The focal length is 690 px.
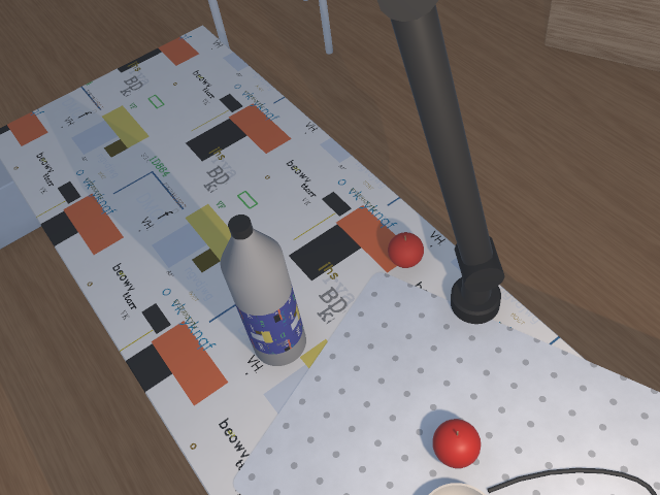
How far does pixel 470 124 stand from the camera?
92.31 inches

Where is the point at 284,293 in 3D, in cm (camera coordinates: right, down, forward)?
(-6.5, 6.5, 98.7)

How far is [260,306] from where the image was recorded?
3.204 ft

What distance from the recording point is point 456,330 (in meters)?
1.12

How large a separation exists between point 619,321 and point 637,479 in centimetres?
96.7

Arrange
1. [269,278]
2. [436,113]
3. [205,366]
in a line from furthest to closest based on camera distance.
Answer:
[205,366], [269,278], [436,113]

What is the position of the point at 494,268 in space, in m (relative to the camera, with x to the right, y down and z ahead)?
(0.239, 0.031, 1.010)

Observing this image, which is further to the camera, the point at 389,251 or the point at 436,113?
the point at 389,251

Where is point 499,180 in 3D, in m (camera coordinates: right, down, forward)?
(0.532, -0.209, 2.178)

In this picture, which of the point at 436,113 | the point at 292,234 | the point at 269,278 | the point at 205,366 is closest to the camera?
the point at 436,113

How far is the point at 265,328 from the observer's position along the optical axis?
1.02 m

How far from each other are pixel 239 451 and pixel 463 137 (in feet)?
1.86

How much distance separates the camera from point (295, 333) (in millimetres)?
1074

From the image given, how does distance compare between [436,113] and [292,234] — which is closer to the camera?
[436,113]

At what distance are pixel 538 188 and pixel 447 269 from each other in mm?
1071

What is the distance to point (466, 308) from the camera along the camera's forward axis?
1.10 m

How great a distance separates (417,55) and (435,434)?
0.53 meters

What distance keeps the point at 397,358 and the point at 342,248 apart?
0.798ft

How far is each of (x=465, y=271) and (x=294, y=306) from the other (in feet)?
0.85

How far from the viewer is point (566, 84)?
241.1cm

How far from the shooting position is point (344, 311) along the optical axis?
3.823ft

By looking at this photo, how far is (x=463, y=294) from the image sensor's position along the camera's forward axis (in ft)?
3.63
